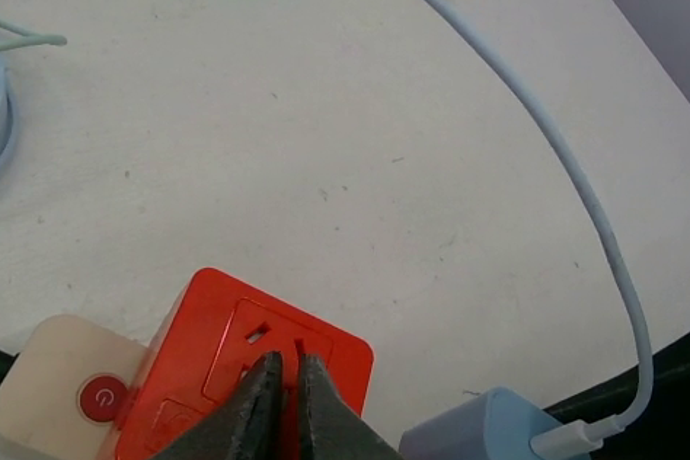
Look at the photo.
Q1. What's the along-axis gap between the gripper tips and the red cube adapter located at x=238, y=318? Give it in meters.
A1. approximately 0.014 meters

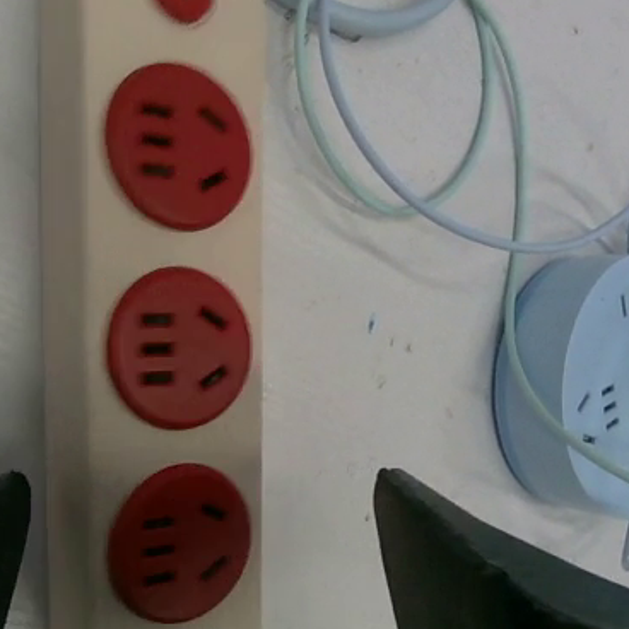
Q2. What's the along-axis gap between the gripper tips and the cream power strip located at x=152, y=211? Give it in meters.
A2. approximately 0.041 meters

